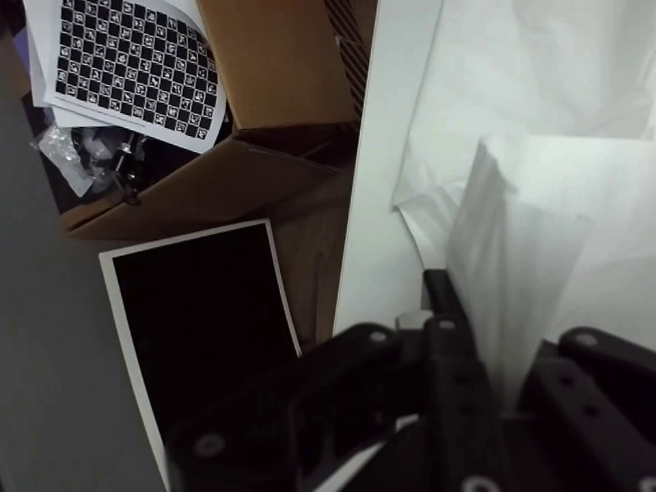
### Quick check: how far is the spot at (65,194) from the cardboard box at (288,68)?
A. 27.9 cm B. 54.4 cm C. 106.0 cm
B

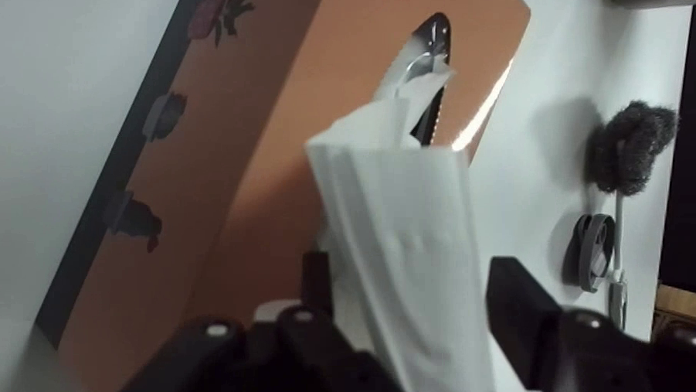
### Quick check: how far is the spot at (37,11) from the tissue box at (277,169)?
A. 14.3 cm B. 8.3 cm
A

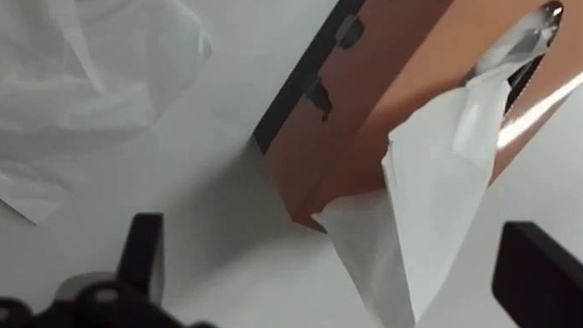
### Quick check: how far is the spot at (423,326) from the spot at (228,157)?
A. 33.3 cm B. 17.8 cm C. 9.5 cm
A

